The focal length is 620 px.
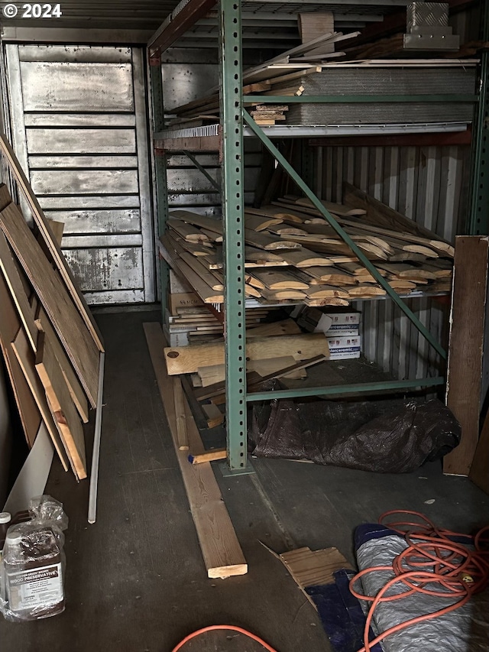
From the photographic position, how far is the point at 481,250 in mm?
3711

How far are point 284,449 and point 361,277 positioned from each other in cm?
123

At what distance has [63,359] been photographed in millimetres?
4316

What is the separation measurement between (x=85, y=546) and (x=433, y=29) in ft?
11.3

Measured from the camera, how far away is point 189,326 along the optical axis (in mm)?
5934

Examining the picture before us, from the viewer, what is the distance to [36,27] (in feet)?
23.0

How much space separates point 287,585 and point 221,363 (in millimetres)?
2414

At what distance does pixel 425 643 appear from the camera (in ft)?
8.09

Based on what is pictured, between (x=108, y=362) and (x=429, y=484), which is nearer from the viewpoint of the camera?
(x=429, y=484)

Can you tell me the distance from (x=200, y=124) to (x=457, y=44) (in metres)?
1.98

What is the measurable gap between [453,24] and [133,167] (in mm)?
4591

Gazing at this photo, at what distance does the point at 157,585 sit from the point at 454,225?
3068mm

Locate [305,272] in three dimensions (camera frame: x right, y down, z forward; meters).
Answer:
(0.38, -0.34, 3.94)

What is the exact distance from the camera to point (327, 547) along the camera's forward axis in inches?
125

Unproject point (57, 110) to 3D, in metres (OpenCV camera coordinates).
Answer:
(-2.24, -2.58, 7.47)

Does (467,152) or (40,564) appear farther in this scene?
(467,152)

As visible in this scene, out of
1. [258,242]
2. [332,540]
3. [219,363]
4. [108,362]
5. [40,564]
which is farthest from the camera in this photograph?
[108,362]

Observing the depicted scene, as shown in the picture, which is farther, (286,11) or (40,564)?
(286,11)

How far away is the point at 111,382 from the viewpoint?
5555 millimetres

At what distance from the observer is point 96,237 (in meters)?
7.92

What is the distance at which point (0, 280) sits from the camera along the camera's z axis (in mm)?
3893

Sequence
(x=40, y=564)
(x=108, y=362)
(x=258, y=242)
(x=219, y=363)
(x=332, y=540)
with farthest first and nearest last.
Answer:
(x=108, y=362)
(x=219, y=363)
(x=258, y=242)
(x=332, y=540)
(x=40, y=564)

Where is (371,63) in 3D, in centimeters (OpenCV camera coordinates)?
(70, -145, 345)
